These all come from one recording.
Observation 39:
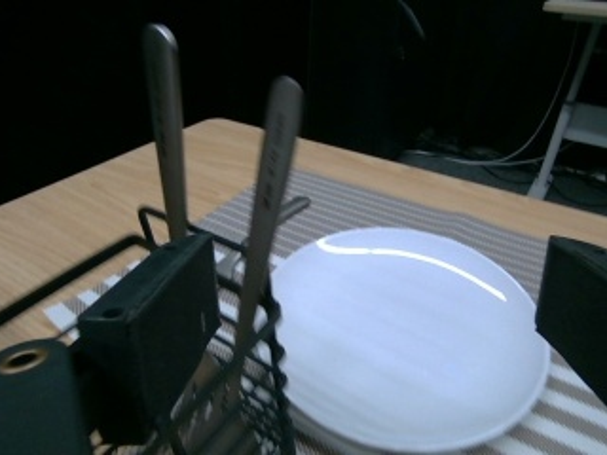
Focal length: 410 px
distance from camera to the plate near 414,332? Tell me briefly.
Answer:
289 mm from the camera.
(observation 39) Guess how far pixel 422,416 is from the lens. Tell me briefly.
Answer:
It's about 237 mm away.
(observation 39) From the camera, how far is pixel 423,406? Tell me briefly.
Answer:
Pixel 423,406 sits about 242 mm away.
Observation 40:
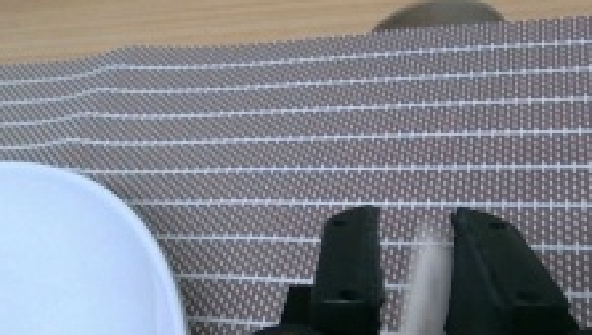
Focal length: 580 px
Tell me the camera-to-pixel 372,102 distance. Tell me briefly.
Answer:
Roughly 187 mm from the viewpoint.
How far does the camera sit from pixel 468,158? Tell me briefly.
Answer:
Maybe 160 mm.
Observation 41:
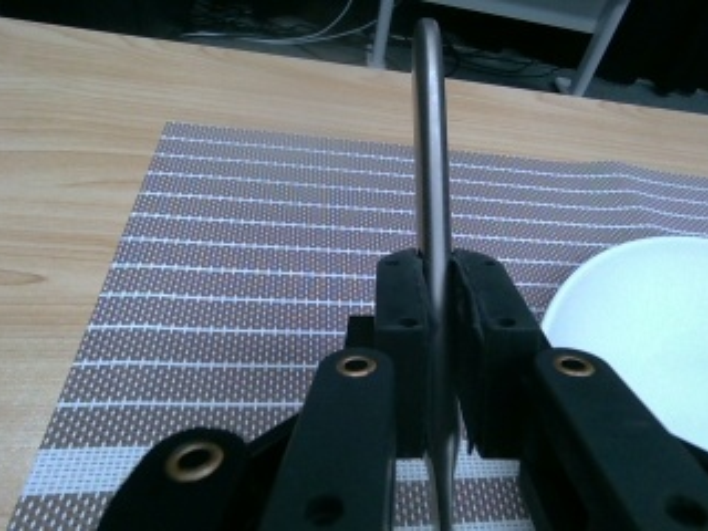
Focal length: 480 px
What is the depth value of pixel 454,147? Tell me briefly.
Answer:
Depth: 248 mm.
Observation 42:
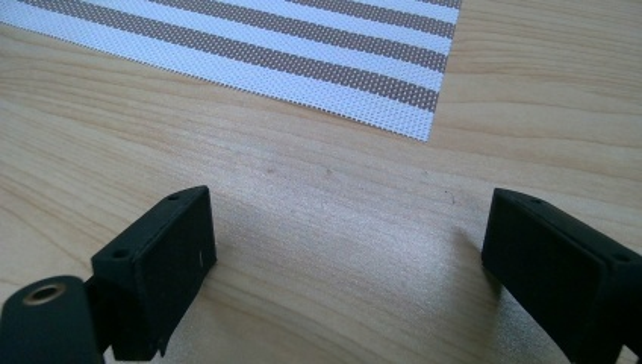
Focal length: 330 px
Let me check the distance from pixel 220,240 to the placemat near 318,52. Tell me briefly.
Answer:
Close to 90 mm.
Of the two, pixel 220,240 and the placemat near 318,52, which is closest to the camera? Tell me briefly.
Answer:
Closer: pixel 220,240
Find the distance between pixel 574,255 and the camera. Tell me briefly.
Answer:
The camera is 61 mm from pixel 574,255.
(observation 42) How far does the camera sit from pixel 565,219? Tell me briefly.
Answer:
The camera is 69 mm from pixel 565,219.
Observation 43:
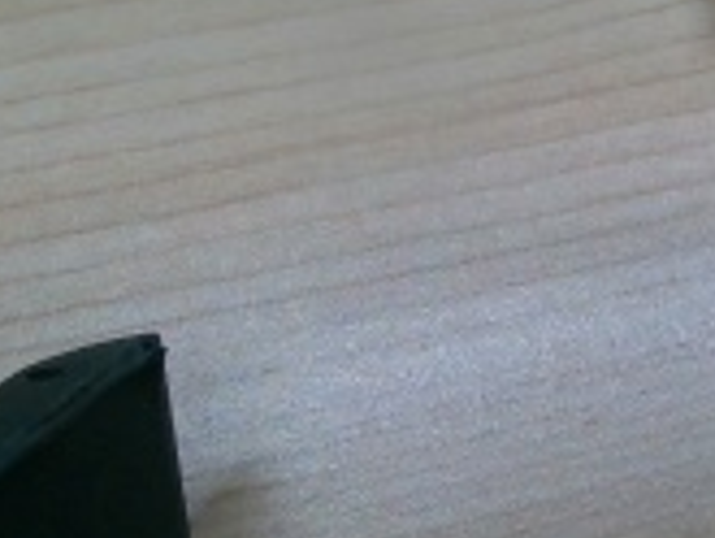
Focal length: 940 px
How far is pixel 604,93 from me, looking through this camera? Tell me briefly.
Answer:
That's 119 mm.
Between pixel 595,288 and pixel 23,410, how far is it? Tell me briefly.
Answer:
approx 61 mm
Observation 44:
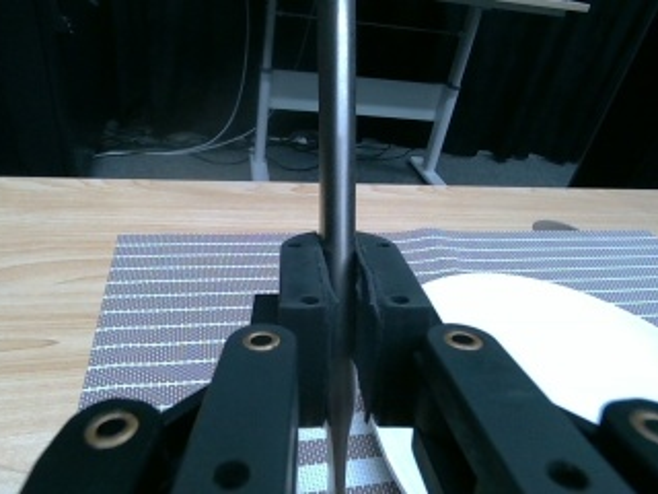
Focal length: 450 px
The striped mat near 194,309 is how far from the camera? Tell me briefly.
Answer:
I'd estimate 250 mm.
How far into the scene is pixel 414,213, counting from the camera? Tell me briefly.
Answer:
Approximately 384 mm.
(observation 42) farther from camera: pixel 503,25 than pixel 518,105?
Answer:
Yes.
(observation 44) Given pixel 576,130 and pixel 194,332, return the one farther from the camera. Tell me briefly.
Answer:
Pixel 576,130.
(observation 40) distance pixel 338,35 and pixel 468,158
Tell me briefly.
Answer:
They're about 79 mm apart.
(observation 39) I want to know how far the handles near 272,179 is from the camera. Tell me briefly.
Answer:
Maybe 121 mm.
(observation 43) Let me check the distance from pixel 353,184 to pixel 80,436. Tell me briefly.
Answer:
Roughly 53 mm in a straight line.
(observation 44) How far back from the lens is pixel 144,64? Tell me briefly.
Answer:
Depth: 1675 mm.
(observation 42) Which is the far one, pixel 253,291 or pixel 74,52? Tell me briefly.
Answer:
Pixel 74,52.
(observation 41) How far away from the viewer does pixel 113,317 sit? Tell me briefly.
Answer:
Close to 156 mm.
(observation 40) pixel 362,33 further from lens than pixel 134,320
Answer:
Yes.
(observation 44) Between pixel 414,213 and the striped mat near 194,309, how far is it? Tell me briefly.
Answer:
I get 210 mm.
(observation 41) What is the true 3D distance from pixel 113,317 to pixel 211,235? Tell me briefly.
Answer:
Straight line: 45 mm.
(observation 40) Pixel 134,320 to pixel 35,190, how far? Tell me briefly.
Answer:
approx 62 mm
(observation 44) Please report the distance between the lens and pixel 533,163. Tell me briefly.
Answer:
Around 2340 mm.
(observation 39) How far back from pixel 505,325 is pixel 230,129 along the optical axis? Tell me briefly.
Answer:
I'd say 338 mm.
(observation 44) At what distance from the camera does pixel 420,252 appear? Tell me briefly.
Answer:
It's 336 mm away.
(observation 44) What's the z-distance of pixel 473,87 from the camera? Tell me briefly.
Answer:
Roughly 2063 mm from the viewpoint.
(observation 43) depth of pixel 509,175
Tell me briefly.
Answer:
About 116 mm.
